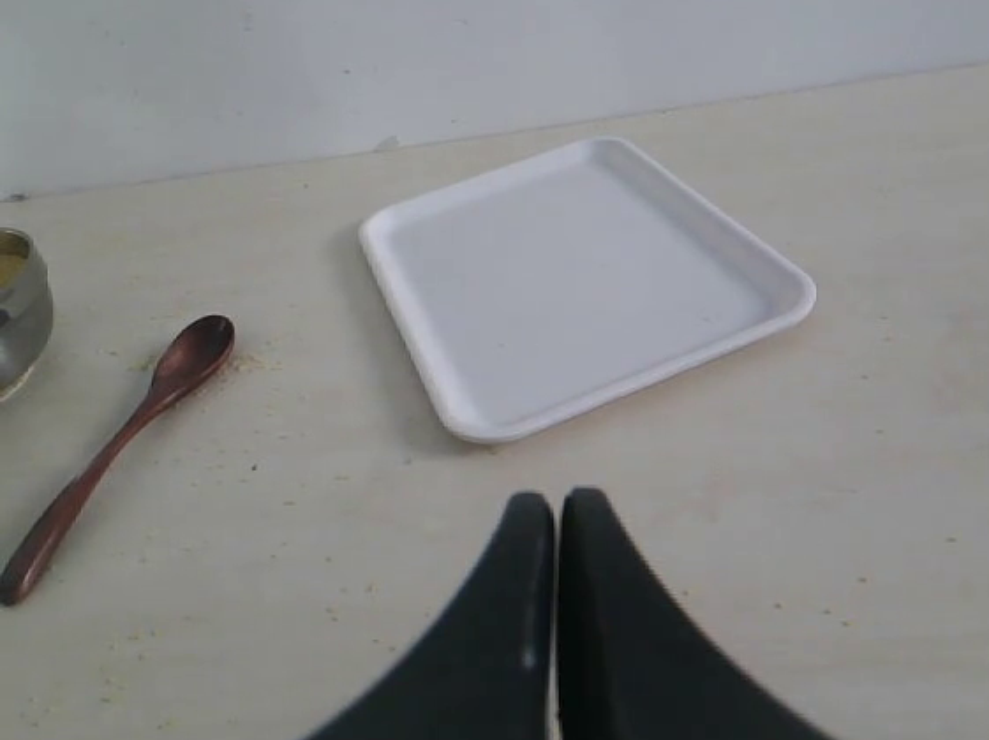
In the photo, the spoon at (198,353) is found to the left of the gripper.
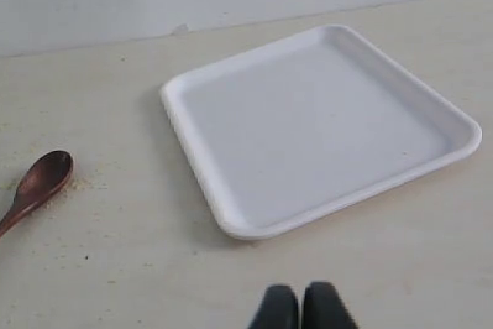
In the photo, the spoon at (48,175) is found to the left of the gripper.
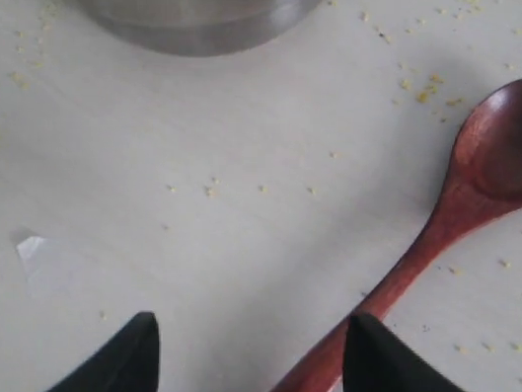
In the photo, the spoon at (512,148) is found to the right of the gripper.
